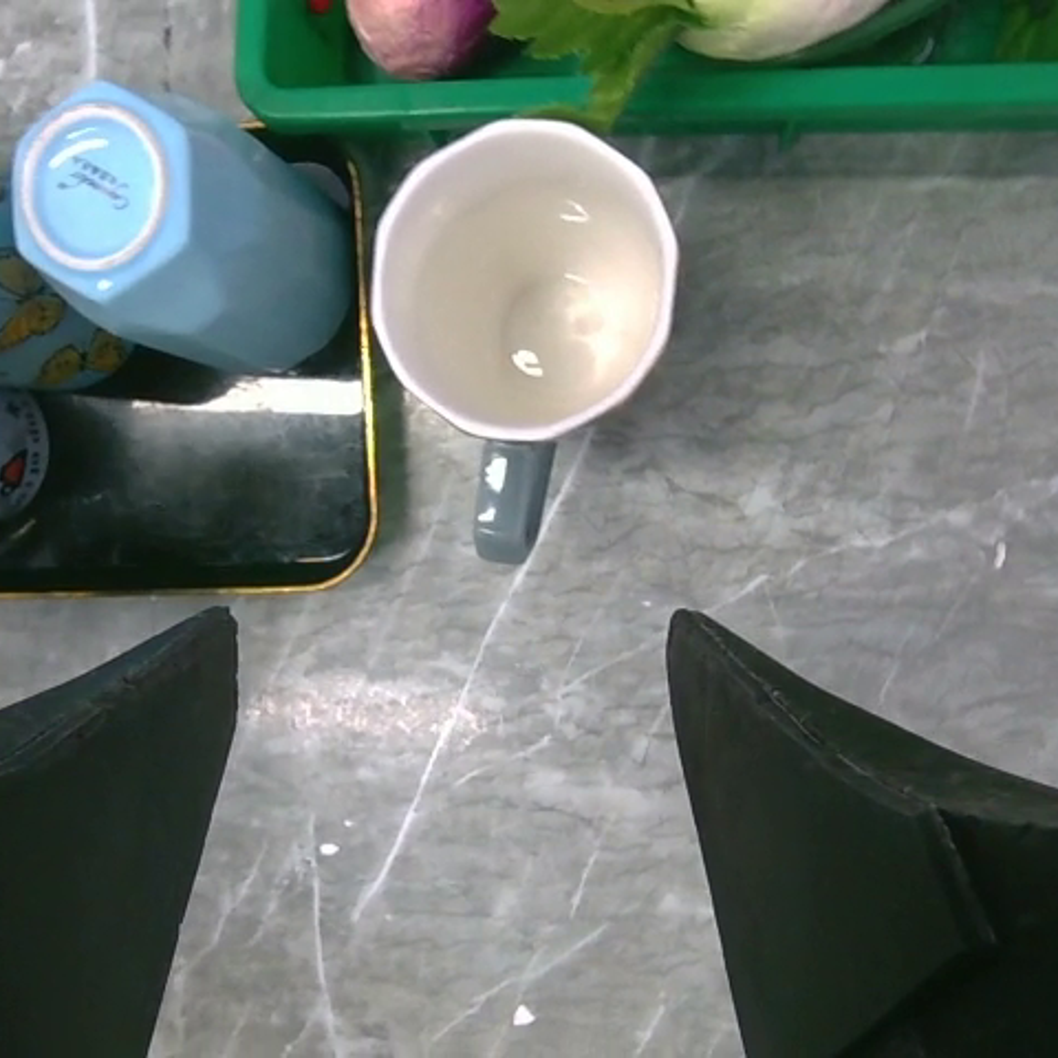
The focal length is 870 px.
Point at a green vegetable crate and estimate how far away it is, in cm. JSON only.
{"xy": [929, 78], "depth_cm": 25.1}
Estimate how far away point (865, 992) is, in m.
0.072
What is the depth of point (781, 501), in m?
0.328
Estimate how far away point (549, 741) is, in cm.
35.0
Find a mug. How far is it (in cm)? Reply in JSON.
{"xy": [525, 241], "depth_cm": 28.4}
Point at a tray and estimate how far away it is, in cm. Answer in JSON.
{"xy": [197, 479], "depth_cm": 36.8}
